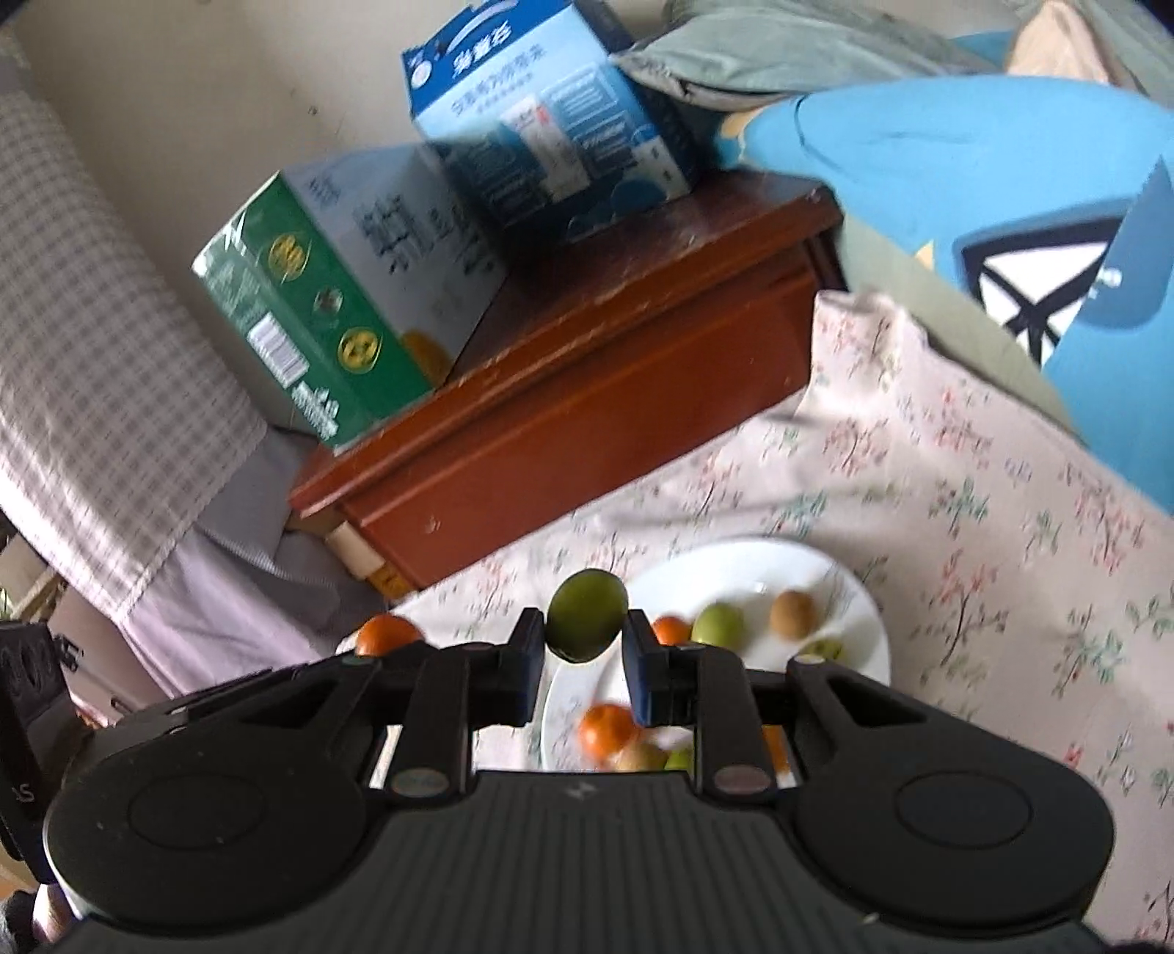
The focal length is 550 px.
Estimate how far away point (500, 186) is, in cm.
53.9
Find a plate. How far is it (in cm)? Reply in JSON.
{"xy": [748, 574], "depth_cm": 33.0}
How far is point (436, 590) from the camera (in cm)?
50.8
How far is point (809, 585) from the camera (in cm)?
29.7
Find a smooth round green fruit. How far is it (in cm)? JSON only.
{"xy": [588, 607], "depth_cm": 14.0}
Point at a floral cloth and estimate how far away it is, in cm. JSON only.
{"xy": [1017, 571], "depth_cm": 22.6}
